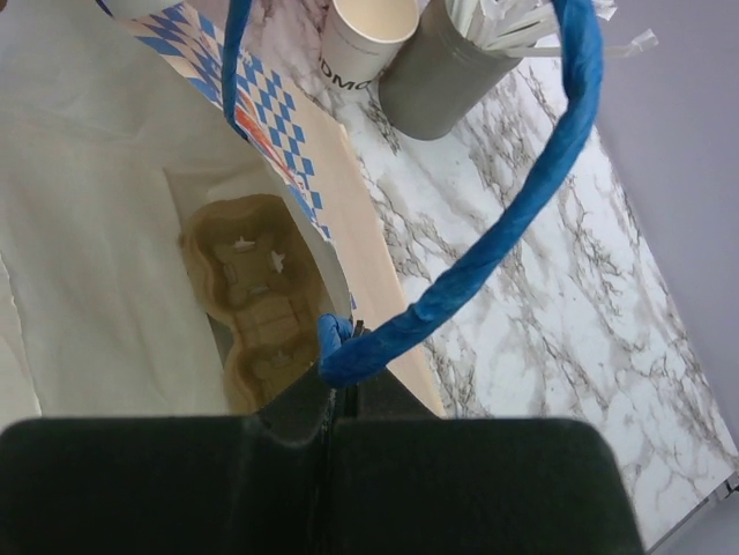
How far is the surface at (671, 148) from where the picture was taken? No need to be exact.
Approximately 58 centimetres
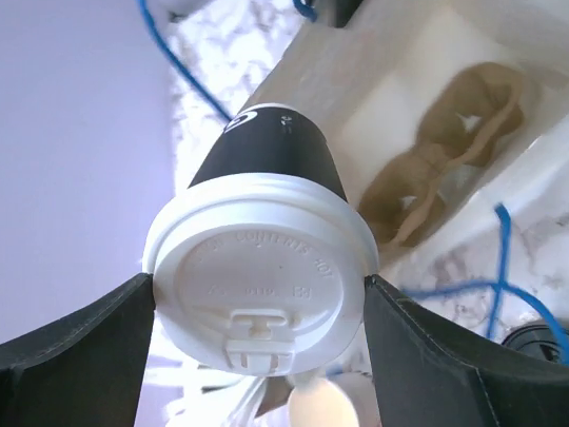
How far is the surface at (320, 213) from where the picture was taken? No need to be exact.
Approximately 13 centimetres
